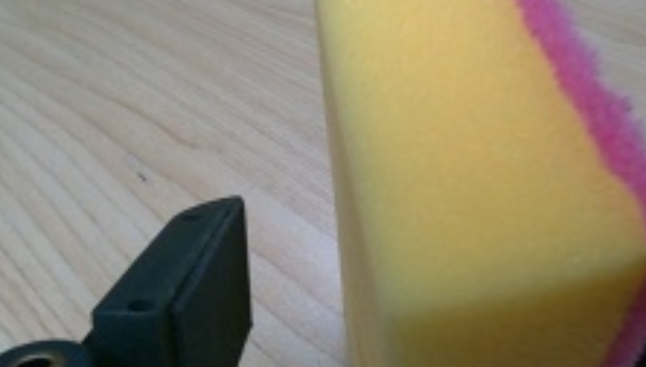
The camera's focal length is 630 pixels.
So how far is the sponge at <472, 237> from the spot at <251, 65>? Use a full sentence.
Measured point to point, the sponge at <472, 237> and the spot at <251, 65> are 21.4 cm apart.

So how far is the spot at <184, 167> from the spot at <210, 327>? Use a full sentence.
Measured point to point, the spot at <184, 167> and the spot at <210, 327> are 14.6 cm apart.

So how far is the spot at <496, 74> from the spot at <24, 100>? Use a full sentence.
Measured point to point, the spot at <496, 74> and the spot at <24, 100> are 23.4 cm apart.

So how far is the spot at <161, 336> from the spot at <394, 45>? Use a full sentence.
Measured point to point, the spot at <161, 336> and the spot at <394, 45> are 4.3 cm apart.

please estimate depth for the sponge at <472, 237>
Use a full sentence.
The camera is separated from the sponge at <472, 237> by 5.7 cm.

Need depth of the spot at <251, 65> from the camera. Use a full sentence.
The depth of the spot at <251, 65> is 26.0 cm.

